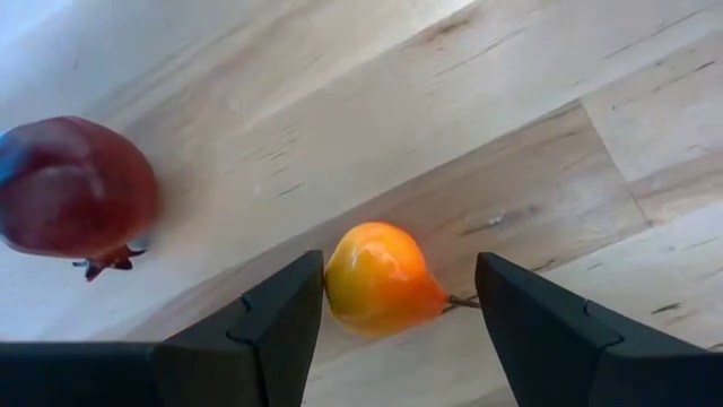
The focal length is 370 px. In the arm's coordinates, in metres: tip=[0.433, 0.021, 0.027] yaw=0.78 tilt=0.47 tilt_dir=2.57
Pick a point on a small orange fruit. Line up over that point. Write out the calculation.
Small orange fruit: at (379, 277)
Where the gripper would land: (397, 270)
Error right in the image ≈ -0.005 m
Error up in the image ≈ -0.001 m
Image right, in the arm's axes = (cos(yaw), sin(yaw)) = (cos(0.78), sin(0.78)) = (0.711, 0.703)
Image up, in the arm's axes = (-sin(yaw), cos(yaw)) = (-0.703, 0.711)
Move = error right · image right + error up · image up = -0.005 · (0.711, 0.703) + (-0.001) · (-0.703, 0.711) = (-0.003, -0.004) m
Goal = tip + move = (0.433, 0.021) + (-0.003, -0.004) = (0.430, 0.017) m
Length of the move = √((-0.003)² + (-0.004)²) = 0.005 m
Lined up already (within 0.02 m)? 0.005 < 0.02, so yes
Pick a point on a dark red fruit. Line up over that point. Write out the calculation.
Dark red fruit: at (73, 185)
Where the gripper would land: (397, 270)
Error right in the image ≈ -0.099 m
Error up in the image ≈ 0.026 m
Image right, in the arm's axes = (cos(yaw), sin(yaw)) = (cos(0.78), sin(0.78)) = (0.711, 0.703)
Image up, in the arm's axes = (-sin(yaw), cos(yaw)) = (-0.703, 0.711)
Move = error right · image right + error up · image up = -0.099 · (0.711, 0.703) + 0.026 · (-0.703, 0.711) = (-0.089, -0.051) m
Goal = tip + move = (0.433, 0.021) + (-0.089, -0.051) = (0.344, -0.030) m
Length of the move = √((-0.089)² + (-0.051)²) = 0.103 m
Lined up already (within 0.02 m)? 0.103 ≥ 0.02, so no
